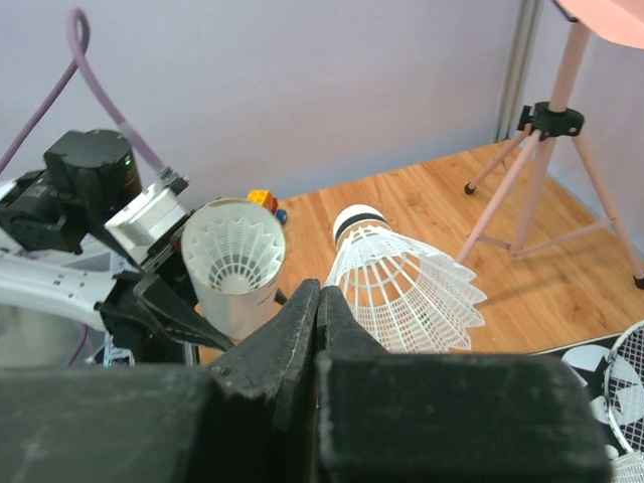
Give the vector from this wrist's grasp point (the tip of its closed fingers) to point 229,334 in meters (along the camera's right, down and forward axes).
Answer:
(-0.079, 0.063, 0.228)

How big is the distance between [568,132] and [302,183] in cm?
52.8

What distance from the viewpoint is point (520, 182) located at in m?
0.829

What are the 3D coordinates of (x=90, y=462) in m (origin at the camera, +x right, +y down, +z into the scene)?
(-0.016, 0.016, 0.031)

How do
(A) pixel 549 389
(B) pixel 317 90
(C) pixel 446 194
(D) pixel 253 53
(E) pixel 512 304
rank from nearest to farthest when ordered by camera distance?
(A) pixel 549 389 < (E) pixel 512 304 < (D) pixel 253 53 < (B) pixel 317 90 < (C) pixel 446 194

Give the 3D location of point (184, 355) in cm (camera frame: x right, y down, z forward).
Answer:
(-20.2, 16.9, 64.6)

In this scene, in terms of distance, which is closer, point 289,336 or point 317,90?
point 289,336

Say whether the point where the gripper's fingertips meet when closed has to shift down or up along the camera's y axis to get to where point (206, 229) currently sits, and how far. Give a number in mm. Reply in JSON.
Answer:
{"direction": "up", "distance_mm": 24}

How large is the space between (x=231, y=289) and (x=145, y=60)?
21.01 inches

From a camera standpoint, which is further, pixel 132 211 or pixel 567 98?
pixel 567 98

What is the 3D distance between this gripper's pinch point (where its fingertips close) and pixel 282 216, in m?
0.669

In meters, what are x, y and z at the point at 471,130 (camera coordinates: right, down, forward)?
(0.330, -0.245, 0.936)

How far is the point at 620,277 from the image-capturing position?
650mm

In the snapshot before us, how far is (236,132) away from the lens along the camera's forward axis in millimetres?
789

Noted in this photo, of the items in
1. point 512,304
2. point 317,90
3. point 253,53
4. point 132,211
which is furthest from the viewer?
point 317,90

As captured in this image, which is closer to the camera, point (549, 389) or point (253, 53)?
point (549, 389)

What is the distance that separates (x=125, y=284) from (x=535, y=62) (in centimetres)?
81.6

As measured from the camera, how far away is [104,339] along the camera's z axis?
0.678m

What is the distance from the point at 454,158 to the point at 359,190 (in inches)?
8.66

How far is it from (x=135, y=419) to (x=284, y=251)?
25.4 centimetres

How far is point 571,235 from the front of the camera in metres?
0.604

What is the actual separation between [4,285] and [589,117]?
2.978 feet

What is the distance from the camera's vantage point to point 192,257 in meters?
0.272

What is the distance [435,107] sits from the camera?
868mm

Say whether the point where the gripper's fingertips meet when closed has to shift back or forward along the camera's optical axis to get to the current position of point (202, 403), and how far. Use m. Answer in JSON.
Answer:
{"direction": "back", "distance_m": 0.110}

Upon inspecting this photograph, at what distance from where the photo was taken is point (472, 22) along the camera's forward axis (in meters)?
0.769

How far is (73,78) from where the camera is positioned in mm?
650
